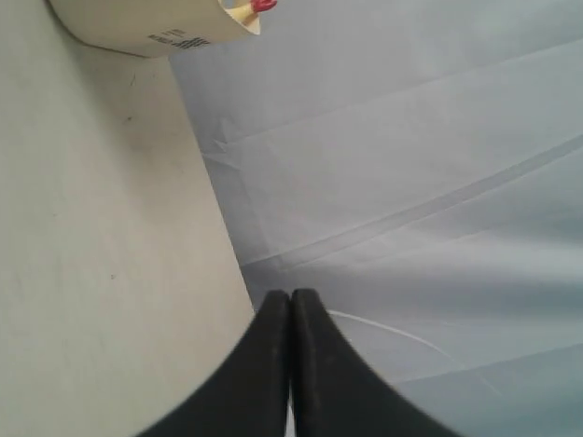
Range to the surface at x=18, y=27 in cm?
35.2 centimetres

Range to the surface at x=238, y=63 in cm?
76.3 centimetres

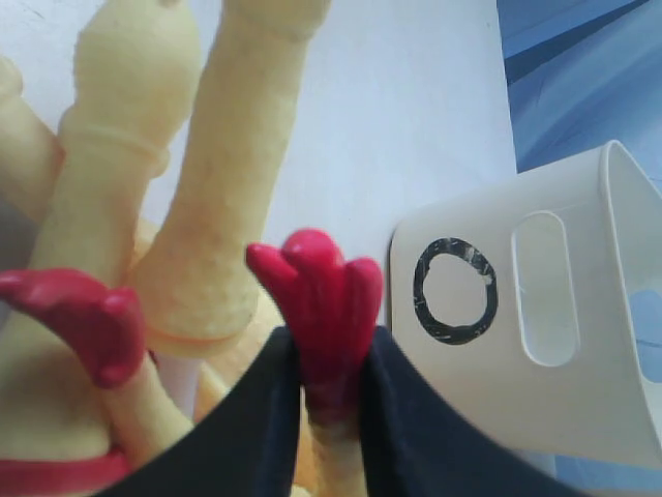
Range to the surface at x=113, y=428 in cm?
12.9 centimetres

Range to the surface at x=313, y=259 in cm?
9.2 centimetres

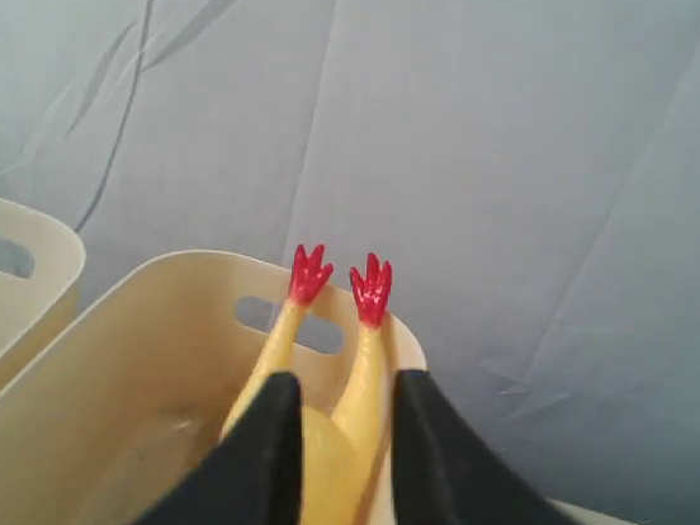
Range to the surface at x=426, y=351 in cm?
60.0 centimetres

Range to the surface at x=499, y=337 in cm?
57.7 centimetres

